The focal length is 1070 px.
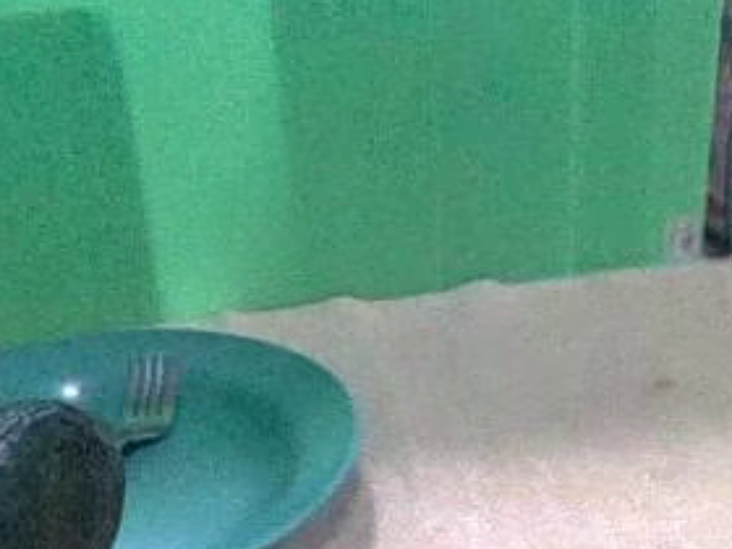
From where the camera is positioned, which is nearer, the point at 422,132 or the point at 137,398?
the point at 137,398

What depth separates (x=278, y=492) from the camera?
1.291 feet

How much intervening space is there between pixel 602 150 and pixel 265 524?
332 millimetres

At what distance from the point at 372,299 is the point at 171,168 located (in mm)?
133

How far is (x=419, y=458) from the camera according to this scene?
436mm

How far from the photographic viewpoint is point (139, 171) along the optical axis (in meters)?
0.57

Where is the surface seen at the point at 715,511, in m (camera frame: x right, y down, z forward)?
(0.127, 0.086, 0.385)

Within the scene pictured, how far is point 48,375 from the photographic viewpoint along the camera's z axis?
18.99 inches

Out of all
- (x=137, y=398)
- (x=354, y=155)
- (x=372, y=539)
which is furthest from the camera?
(x=354, y=155)

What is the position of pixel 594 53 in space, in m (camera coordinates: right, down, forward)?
(0.123, -0.117, 0.591)

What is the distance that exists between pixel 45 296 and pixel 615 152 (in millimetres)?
324

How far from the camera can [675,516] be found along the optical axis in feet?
1.26

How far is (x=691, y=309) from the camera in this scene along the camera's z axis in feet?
1.87

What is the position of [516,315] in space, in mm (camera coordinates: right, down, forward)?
(80, 23, 576)

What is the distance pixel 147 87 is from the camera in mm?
561

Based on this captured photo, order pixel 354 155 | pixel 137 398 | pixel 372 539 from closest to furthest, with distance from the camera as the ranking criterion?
pixel 372 539 → pixel 137 398 → pixel 354 155

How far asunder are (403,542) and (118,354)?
184 mm

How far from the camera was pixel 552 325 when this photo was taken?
1.844ft

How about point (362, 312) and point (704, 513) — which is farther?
point (362, 312)

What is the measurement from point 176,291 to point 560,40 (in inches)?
9.73

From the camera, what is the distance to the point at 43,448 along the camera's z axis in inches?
3.35

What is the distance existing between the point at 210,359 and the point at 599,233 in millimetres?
254
